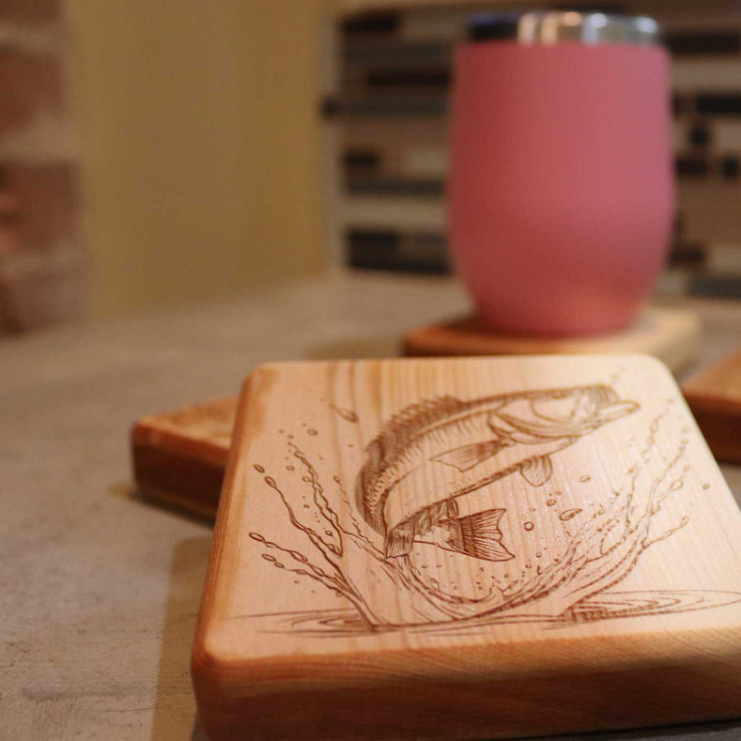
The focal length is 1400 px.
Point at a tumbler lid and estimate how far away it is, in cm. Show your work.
Pixel: (563, 27)
Edge pixels: (468, 27), (659, 31)
Span in the image = √((659 − 468)² + (31 − 27)²) = 191 px
Real span ≈ 6.7 cm
Distance = focal length × real span / span in the image = 1400 × 6.7 / 191 = 49.1 cm
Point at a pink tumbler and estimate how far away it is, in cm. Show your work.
Pixel: (561, 170)
Edge pixels: (557, 334), (568, 12)
Span in the image = √((568 − 557)² + (334 − 12)²) = 322 px
Real span ≈ 11.6 cm
Distance = focal length × real span / span in the image = 1400 × 11.6 / 322 = 50.4 cm
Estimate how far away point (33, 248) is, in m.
0.641
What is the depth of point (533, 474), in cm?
36.0
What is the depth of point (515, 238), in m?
0.507
